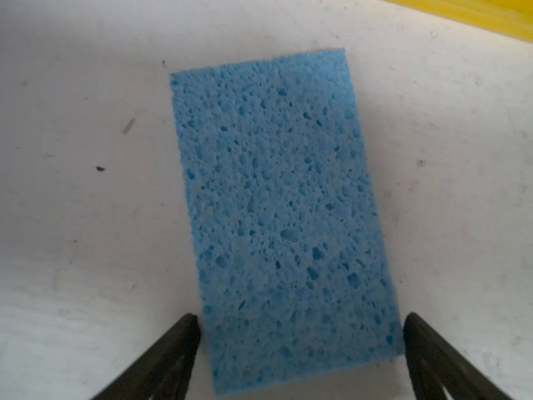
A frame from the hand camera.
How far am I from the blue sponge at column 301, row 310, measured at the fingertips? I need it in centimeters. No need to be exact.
1 centimeter.

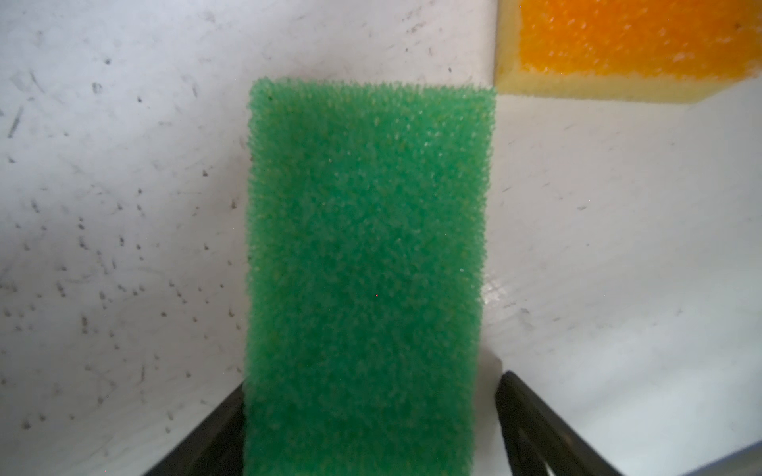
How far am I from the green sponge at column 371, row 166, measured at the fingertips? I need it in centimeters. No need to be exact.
7 centimeters.

